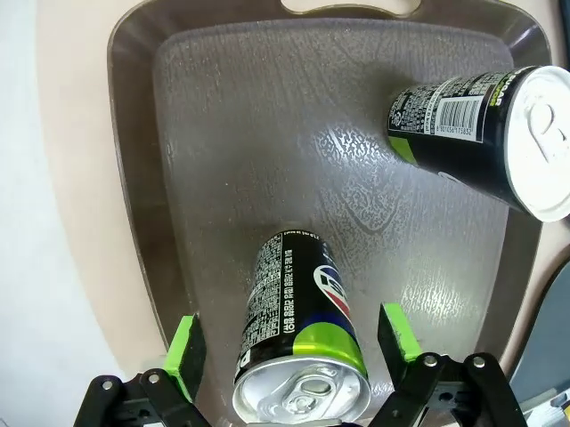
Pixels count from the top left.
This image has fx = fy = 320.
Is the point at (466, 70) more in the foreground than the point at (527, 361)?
yes
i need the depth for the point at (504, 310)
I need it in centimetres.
22.5 cm
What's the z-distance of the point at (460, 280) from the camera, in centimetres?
22.5 cm
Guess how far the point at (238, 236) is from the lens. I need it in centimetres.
21.0 cm
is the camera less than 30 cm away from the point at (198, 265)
yes
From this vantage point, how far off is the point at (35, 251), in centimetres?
21.8 cm
